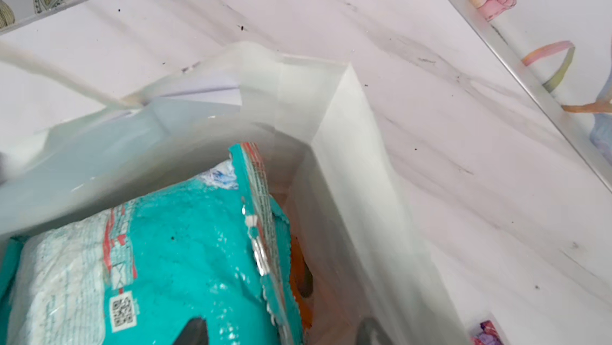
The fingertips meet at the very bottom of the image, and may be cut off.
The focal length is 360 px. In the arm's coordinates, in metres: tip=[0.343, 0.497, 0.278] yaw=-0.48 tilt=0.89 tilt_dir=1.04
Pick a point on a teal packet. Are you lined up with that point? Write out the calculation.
Teal packet: pixel (103, 285)
Spot straight below the gripper: (268, 329)
Error right in the picture ~ -0.068 m
Error up in the picture ~ 0.015 m
Picture right, in the arm's axes = (cos(yaw), sin(yaw)) = (cos(-0.48), sin(-0.48)) = (0.887, -0.462)
Picture up, in the arm's axes = (-sin(yaw), cos(yaw)) = (0.462, 0.887)
Move = error right * picture right + error up * picture up = -0.068 * (0.887, -0.462) + 0.015 * (0.462, 0.887) = (-0.053, 0.045) m
Goal = tip + move = (0.343, 0.497) + (-0.053, 0.045) = (0.290, 0.542) m
Distance to move = sqrt((-0.053)**2 + 0.045**2) = 0.070 m
Lined up (within 0.02 m)? 0.070 >= 0.02, so no
